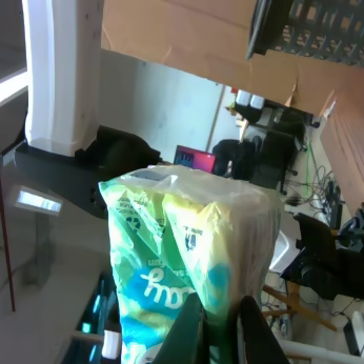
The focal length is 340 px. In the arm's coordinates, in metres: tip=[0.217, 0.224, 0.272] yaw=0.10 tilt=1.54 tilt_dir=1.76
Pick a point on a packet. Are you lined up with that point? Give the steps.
Packet: at (182, 247)
Going straight down, the gripper lands at: (232, 313)
Offset right in the image ≈ 0.017 m (measured parallel to the ground, though from here the point appears left of the landing spot)
Offset up in the image ≈ 0.001 m
Image right, in the arm's axes = (cos(yaw), sin(yaw)) = (cos(0.10), sin(0.10)) = (0.995, 0.100)
Image up, in the arm's axes = (-sin(yaw), cos(yaw)) = (-0.100, 0.995)
Move = offset right × image right + offset up × image up = 0.017 × (0.995, 0.100) + 0.001 × (-0.100, 0.995) = (0.017, 0.003) m
Goal = tip + move = (0.217, 0.224) + (0.017, 0.003) = (0.234, 0.227) m
Distance to move = √(0.017² + 0.003²) = 0.017 m
Lined up (within 0.02 m)? 0.017 < 0.02, so yes
